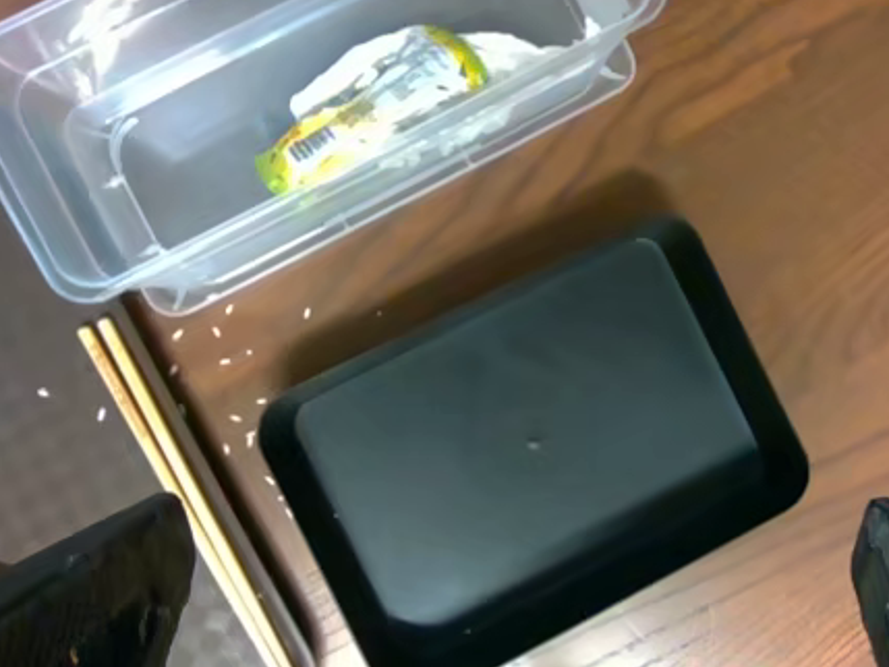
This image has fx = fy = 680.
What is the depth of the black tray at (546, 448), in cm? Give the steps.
Real size ≈ 27.8 cm
Edges: (319, 565), (751, 349)
Apparent size = sqrt((751 - 319)^2 + (565 - 349)^2) = 483 px
Depth = focal length * real size / apparent size = 680 * 27.8 / 483 = 39.1 cm
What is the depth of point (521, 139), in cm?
41.3
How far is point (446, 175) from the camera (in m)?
0.41
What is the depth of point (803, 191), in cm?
42.8
